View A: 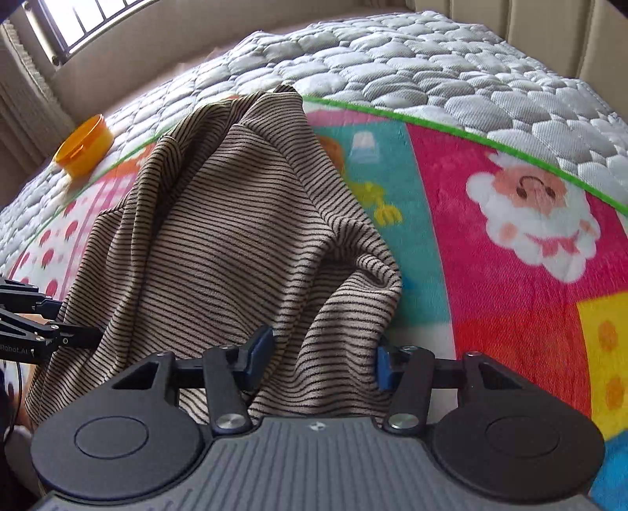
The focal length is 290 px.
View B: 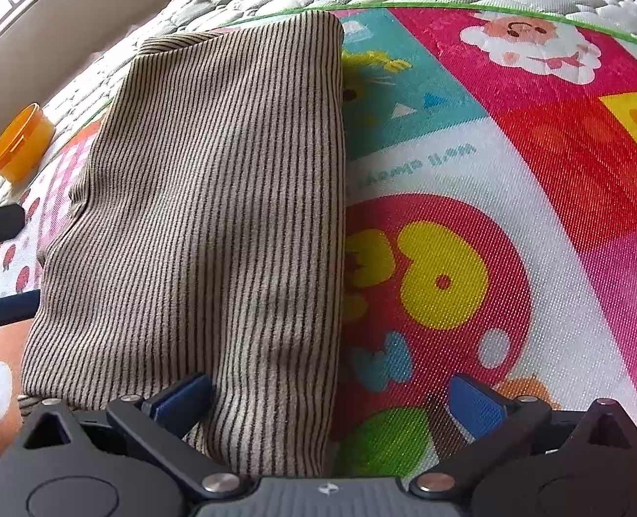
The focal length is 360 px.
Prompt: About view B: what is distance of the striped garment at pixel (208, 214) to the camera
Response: 16.5 cm

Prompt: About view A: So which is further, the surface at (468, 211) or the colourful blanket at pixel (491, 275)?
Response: the surface at (468, 211)

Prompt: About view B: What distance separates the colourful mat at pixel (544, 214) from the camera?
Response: 15.7 cm

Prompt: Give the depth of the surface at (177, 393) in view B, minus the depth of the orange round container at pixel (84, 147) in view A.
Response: -24.4 cm

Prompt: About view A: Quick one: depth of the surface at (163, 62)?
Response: 104.5 cm

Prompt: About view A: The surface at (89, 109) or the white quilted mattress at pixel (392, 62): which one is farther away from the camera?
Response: the surface at (89, 109)

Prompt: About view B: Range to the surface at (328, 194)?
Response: 16.7 cm

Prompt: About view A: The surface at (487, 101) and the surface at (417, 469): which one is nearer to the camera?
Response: the surface at (417, 469)

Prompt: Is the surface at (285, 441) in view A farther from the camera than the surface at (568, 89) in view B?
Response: no

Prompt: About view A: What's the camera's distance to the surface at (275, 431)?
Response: 5.3 cm

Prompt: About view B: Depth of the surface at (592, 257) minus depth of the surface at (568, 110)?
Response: -4.2 cm

